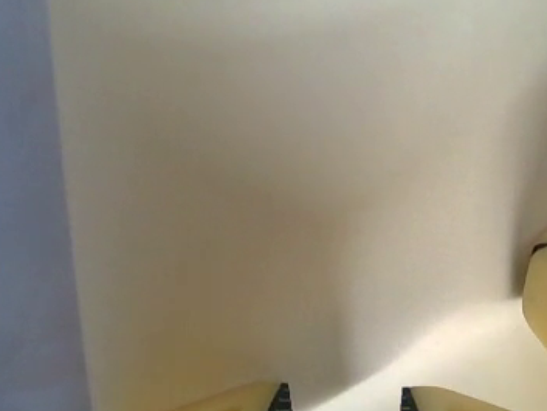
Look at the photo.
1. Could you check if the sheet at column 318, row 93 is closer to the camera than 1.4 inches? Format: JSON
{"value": false}
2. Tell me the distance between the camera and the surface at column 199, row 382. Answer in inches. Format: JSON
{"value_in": 3.5}
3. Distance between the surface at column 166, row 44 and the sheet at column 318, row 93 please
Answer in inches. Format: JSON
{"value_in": 0.9}
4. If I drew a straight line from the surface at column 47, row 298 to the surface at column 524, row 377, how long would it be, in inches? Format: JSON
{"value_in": 3.7}
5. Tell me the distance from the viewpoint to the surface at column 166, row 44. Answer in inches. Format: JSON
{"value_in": 3.0}
